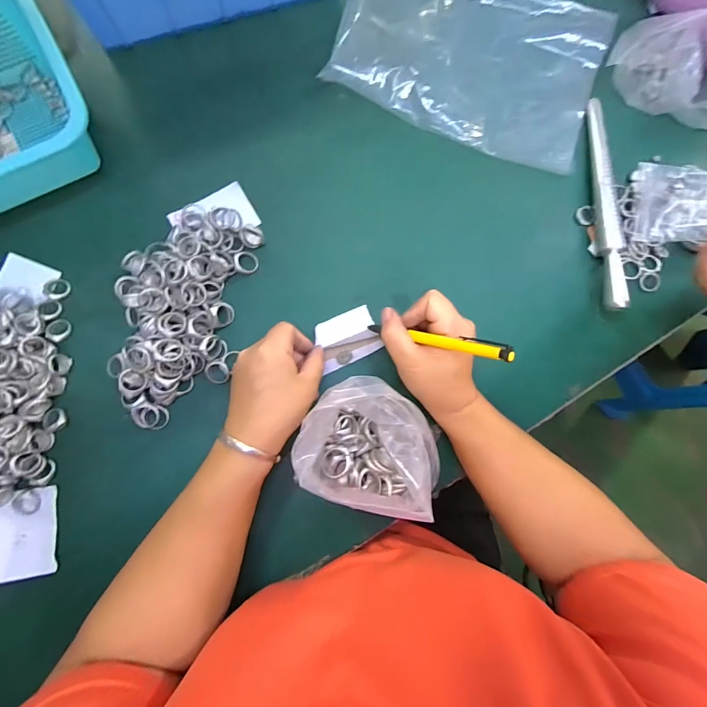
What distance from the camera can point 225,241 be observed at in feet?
1.120

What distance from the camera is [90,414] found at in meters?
0.329

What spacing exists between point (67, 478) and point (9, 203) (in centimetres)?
26.6

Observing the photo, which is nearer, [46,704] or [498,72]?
[46,704]

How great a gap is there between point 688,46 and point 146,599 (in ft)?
2.328

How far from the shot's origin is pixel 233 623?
10.07 inches

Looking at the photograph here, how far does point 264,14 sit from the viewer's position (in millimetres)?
377

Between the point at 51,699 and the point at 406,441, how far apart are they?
269mm

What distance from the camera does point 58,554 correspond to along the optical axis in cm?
31.8

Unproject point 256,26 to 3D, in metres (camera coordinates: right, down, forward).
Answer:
(-0.110, -0.369, 0.374)

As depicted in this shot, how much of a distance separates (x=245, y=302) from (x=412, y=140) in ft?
0.880

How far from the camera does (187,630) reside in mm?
248

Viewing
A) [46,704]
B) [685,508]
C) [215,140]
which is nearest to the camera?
[46,704]

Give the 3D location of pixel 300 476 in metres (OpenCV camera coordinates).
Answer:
(-0.035, 0.081, 0.235)

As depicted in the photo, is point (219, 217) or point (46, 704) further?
point (219, 217)

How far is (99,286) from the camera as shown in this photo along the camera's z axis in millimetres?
349

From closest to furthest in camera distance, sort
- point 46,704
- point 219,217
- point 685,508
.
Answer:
point 46,704 → point 219,217 → point 685,508

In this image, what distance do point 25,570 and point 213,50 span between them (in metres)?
0.546

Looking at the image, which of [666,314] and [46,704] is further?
[666,314]

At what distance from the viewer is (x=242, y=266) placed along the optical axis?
1.146 feet

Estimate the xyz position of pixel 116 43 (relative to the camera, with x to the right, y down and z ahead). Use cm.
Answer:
(-25.1, -32.9, 35.1)

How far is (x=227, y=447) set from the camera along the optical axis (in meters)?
0.273

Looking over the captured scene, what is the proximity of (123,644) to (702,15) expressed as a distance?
29.36 inches
